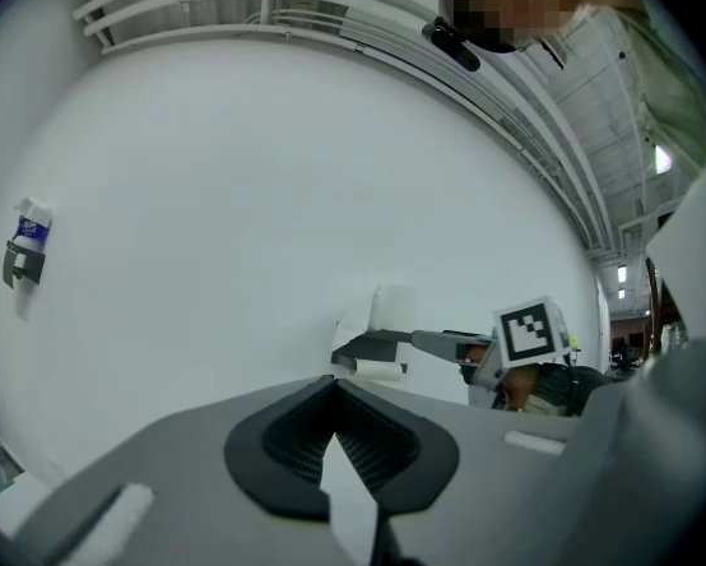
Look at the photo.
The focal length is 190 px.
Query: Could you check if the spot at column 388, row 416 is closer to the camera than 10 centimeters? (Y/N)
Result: Y
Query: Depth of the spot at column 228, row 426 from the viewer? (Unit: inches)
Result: Its depth is about 1.9 inches.
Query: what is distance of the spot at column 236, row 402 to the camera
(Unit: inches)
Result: Close to 2.5 inches.
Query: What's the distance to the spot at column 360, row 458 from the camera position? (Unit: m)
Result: The depth is 0.078 meters.
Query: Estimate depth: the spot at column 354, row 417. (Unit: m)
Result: Estimated at 0.084 meters.
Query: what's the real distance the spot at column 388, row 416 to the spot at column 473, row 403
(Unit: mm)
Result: Estimated: 221 millimeters.
